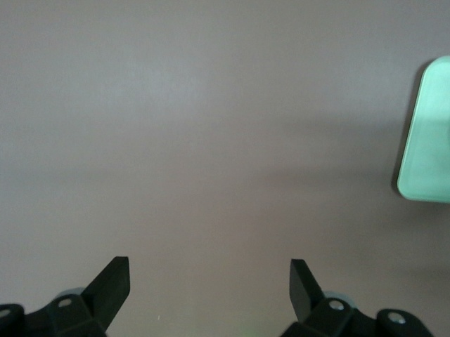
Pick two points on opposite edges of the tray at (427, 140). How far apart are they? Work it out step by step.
Physical size ≈ 25.5 cm
Opposite edges: (420, 69), (420, 201)
Apparent size = 201 − 69 = 132 px
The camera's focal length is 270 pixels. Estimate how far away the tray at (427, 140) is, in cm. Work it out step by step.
Depth = focal length × physical size ÷ apparent size = 270 × 25.5 ÷ 132 = 52.2 cm
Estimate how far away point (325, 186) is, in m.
0.553
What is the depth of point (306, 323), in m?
0.096
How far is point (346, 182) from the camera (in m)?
0.549
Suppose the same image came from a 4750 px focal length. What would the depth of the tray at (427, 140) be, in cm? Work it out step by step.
Depth = focal length × physical size ÷ apparent size = 4750 × 25.5 ÷ 132 = 917.6 cm
